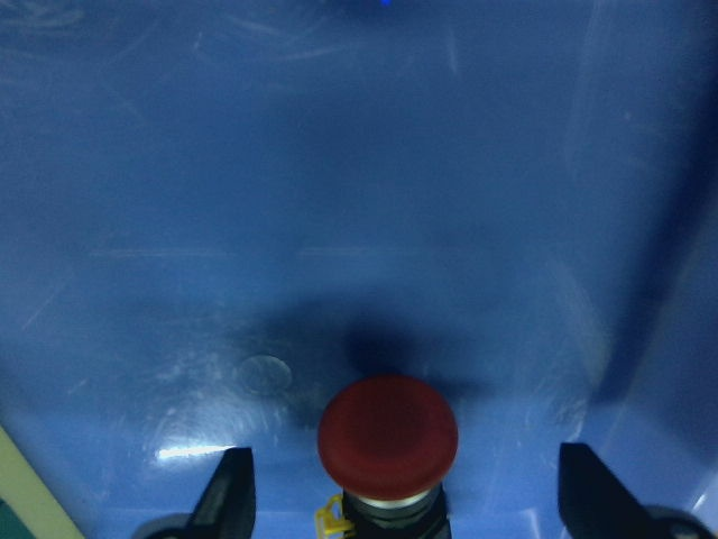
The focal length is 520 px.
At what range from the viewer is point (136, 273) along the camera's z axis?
0.140 meters

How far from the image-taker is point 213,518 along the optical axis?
11.1cm

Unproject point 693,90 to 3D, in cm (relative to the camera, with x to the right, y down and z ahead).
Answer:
(7.2, -4.0, 11.3)

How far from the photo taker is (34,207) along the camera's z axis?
0.129m

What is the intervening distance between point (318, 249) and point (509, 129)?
5.5 cm

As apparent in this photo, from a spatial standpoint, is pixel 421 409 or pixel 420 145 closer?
pixel 420 145

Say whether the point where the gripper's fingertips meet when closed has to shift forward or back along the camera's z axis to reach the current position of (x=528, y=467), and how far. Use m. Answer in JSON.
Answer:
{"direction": "forward", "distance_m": 0.025}

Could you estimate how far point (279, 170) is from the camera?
0.123 metres

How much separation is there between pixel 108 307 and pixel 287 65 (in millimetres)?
85

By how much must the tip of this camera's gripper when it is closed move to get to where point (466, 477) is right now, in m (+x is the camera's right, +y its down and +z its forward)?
(0.025, 0.017, 0.028)

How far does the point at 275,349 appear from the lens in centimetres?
15.5

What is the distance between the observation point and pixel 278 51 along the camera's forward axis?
0.357 feet

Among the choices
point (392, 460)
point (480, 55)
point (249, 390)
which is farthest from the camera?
point (249, 390)

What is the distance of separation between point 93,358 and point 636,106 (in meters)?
0.160

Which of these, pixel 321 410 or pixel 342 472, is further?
pixel 321 410

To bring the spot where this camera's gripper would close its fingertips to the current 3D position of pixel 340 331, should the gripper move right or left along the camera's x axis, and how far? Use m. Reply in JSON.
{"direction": "left", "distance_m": 0.019}

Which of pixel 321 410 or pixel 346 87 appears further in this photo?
pixel 321 410

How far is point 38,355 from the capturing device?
15.6 centimetres

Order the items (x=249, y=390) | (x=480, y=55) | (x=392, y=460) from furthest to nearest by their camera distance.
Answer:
(x=249, y=390) > (x=392, y=460) > (x=480, y=55)

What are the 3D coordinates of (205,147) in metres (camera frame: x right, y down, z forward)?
(-0.036, -0.029, 0.120)

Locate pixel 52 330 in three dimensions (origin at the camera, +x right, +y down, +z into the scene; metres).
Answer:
(-0.090, 0.017, 0.151)

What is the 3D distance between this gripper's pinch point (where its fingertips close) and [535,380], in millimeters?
48

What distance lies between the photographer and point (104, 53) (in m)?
0.109

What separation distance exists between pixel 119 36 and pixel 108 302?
0.235 ft

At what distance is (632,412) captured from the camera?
16.3cm

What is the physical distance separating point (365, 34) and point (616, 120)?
0.059 metres

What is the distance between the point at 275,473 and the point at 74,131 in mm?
130
